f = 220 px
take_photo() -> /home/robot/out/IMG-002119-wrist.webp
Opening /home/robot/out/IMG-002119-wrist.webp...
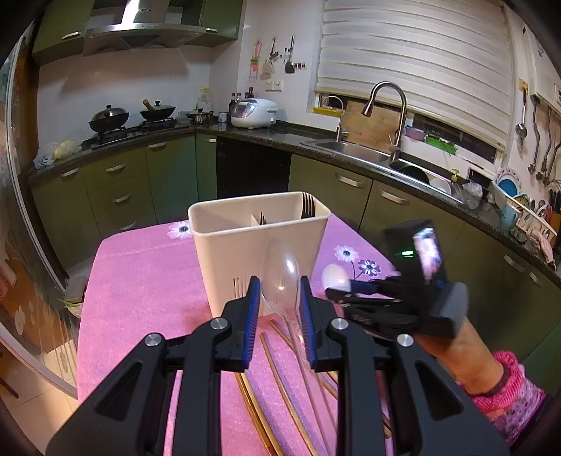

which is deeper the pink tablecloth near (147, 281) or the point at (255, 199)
pink tablecloth near (147, 281)
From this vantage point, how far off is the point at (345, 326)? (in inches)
3.0
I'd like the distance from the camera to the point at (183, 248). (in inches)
15.6
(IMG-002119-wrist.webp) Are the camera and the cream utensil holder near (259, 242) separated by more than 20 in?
no
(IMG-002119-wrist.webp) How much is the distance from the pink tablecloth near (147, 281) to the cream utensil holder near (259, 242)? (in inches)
9.6
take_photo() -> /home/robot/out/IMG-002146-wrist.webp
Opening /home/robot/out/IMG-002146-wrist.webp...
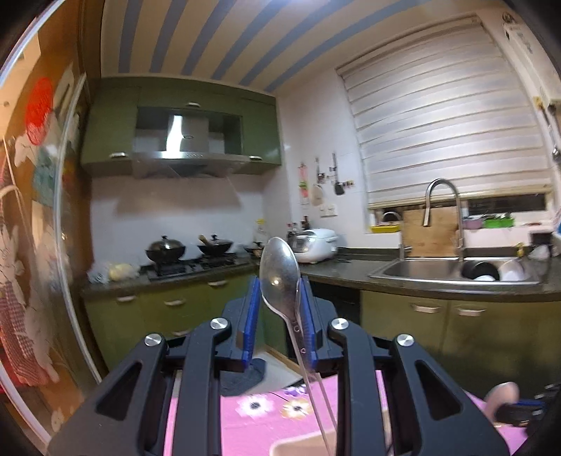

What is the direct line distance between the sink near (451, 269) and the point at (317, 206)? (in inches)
48.6
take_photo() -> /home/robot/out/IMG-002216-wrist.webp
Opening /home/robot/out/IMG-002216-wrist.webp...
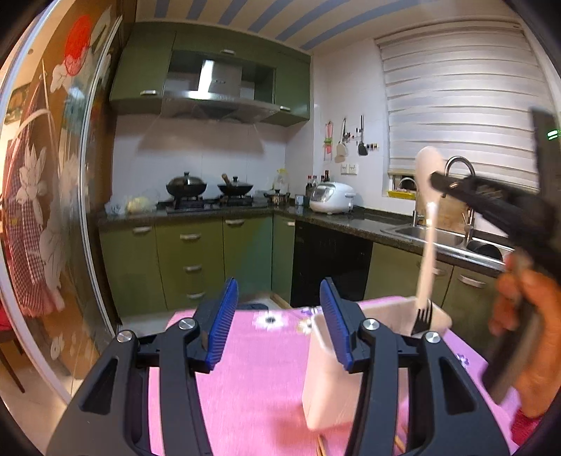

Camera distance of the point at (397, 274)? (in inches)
32.5
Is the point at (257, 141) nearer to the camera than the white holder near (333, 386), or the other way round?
white holder near (333, 386)
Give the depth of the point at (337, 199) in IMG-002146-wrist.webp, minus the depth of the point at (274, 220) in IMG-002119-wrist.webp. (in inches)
54.4
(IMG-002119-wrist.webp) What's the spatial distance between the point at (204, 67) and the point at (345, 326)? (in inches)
95.9
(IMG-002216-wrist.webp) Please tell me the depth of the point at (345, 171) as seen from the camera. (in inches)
67.8
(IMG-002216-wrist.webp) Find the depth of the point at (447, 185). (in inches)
5.9
